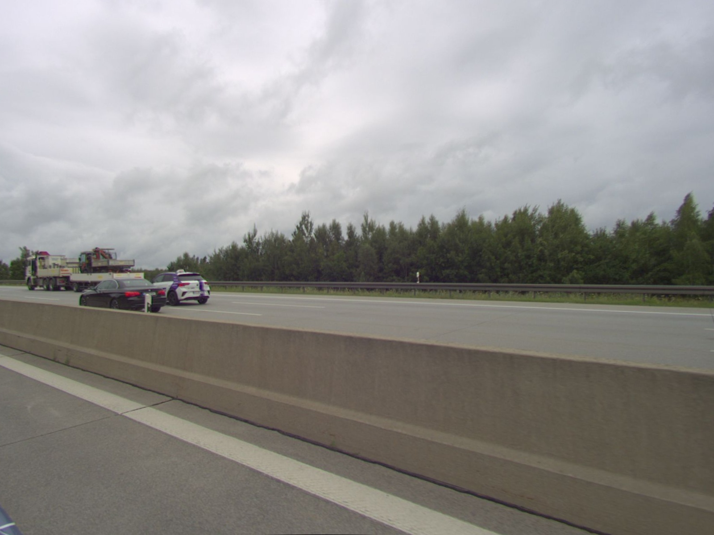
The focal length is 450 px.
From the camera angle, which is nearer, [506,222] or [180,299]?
[180,299]

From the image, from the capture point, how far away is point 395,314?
602 inches

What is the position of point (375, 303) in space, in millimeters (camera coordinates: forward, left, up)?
(20387, -823, -1605)

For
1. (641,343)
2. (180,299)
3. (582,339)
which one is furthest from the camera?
(180,299)

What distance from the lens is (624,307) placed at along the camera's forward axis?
662 inches

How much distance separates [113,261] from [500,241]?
42094 millimetres

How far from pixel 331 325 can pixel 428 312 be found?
182 inches

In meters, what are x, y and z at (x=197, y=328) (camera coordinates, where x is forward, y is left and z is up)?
(12.29, 4.53, -1.68)

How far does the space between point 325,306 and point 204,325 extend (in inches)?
282

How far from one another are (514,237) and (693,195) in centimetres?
1721

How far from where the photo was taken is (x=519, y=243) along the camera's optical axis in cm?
5433

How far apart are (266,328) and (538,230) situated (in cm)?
5203

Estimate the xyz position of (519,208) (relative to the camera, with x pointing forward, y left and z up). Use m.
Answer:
(60.11, -21.15, 7.50)

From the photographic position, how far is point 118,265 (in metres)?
32.0

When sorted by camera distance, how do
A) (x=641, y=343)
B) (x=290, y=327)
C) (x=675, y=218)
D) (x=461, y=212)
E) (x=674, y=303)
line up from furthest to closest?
(x=461, y=212), (x=675, y=218), (x=674, y=303), (x=290, y=327), (x=641, y=343)

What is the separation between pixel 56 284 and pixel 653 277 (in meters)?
57.6

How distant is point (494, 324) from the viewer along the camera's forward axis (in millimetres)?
12523

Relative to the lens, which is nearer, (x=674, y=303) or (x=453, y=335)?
(x=453, y=335)

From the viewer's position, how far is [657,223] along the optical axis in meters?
49.0

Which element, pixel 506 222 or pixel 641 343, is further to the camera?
pixel 506 222

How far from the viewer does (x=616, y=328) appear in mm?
11419

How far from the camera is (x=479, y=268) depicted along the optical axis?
55.3m

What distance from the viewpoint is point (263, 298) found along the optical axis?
26.0 meters
